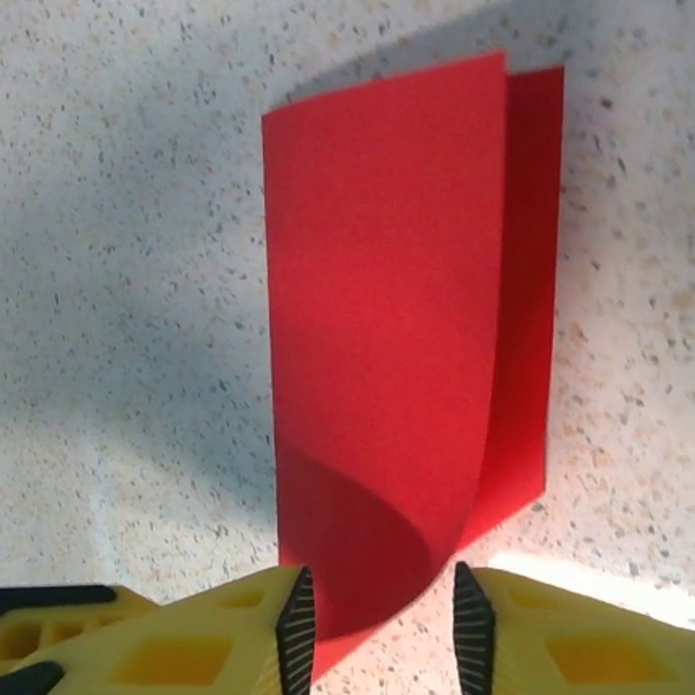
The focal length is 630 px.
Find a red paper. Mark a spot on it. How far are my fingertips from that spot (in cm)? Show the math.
Where the fingertips would meet: pixel (384, 597), depth ~ 9.3 cm
Red paper: pixel (413, 186), depth ~ 14.8 cm
Ahead = object depth - fingertip depth = 14.8 - 9.3 = 5.5 cm
Right of the fingertips ~ 0.8 cm
Down from the fingertips ~ -7.6 cm
Straight-line distance = sqrt(ahead**2 + right**2 + down**2) = sqrt(5.5**2 + 0.8**2 + (-7.6)**2) = 9.4 cm
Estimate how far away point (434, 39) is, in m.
0.159
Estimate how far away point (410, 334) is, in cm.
15.6
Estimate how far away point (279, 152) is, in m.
0.182
